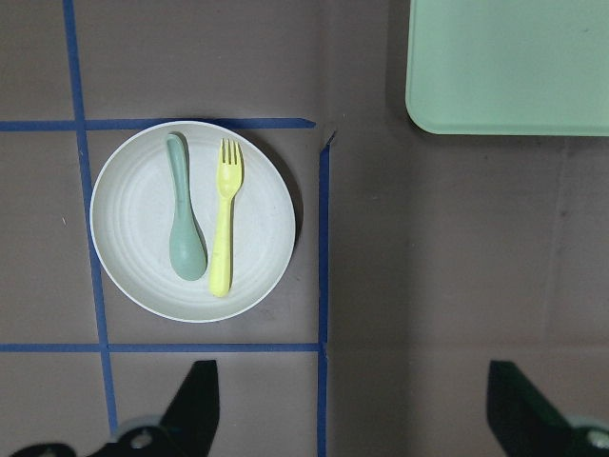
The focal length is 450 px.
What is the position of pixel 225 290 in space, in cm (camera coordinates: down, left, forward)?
(6.5, 9.0, 46.5)

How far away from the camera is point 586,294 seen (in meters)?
0.478

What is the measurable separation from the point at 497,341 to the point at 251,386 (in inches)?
10.95

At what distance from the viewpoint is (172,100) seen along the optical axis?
16.96 inches

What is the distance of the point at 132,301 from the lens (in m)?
0.481

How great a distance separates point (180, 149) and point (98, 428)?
1.126ft

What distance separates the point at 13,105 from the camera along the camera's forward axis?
43.0cm

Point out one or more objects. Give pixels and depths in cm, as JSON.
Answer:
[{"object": "plate", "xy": [266, 228], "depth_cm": 45.8}]

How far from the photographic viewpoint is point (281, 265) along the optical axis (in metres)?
0.451

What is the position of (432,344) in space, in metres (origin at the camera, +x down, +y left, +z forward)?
(0.128, -0.132, 0.490)

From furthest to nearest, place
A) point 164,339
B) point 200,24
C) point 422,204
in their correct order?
point 164,339 > point 422,204 > point 200,24

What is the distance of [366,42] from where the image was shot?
0.417 m

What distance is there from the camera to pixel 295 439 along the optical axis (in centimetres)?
51.8

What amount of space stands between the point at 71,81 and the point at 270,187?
215 mm

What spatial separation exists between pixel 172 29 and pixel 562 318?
49.8 centimetres

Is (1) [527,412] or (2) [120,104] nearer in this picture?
(1) [527,412]

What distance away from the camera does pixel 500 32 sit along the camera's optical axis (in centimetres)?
41.4

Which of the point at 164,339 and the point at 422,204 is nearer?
the point at 422,204
